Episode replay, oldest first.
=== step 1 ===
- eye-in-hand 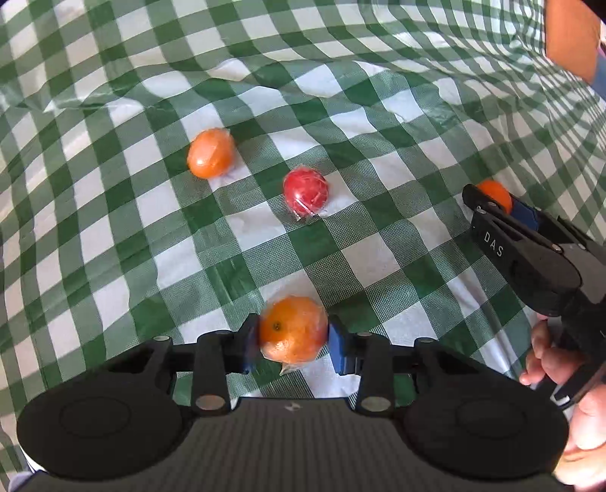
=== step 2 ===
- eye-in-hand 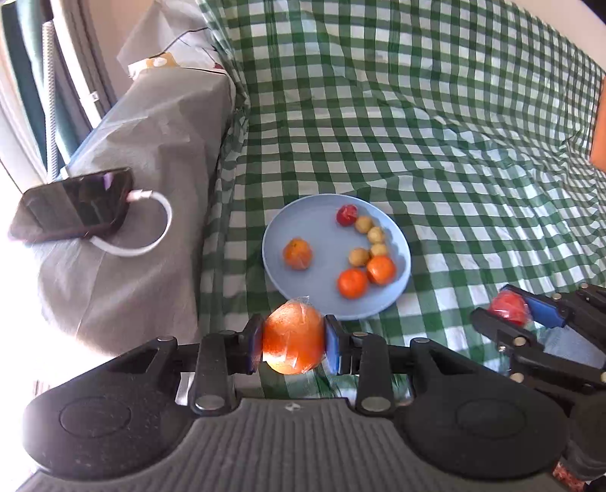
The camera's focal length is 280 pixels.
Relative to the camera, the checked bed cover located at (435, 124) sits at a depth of 21.8 in.
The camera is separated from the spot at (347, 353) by 4.0 in.
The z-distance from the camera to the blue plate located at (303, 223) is 16.0 in.
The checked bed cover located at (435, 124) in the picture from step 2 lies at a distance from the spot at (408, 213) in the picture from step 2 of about 11.7 in.
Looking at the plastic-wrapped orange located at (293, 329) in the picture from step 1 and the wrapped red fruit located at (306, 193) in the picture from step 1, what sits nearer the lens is the plastic-wrapped orange.
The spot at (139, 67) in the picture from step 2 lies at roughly 17.4 in from the camera.
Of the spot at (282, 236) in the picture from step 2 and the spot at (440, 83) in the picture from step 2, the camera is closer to the spot at (282, 236) in the picture from step 2.
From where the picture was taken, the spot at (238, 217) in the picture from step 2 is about 16.6 in away.
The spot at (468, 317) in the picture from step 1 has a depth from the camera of 6.9 in.
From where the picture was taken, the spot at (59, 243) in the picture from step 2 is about 7.5 in away.
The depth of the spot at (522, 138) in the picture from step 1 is 9.0 in.
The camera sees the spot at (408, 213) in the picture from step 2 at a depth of 17.3 in.
